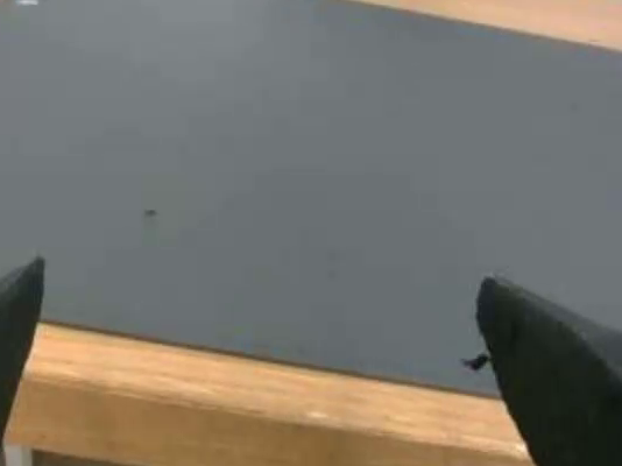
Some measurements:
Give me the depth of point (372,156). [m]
I'd estimate 0.314 m.
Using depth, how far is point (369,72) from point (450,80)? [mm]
Somewhere around 62 mm.
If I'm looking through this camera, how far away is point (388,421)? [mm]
189 mm, roughly.
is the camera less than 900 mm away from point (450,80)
yes
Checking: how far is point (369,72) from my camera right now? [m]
That's 0.411 m.
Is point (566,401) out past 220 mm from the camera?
no
